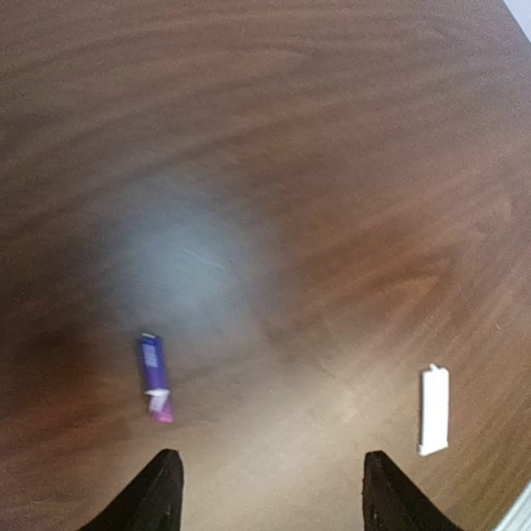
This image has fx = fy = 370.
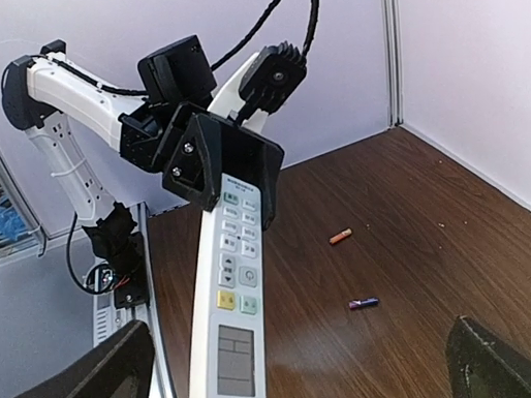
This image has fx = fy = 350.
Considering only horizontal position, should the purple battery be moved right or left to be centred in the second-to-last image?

right

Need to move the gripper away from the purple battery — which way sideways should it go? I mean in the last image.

left

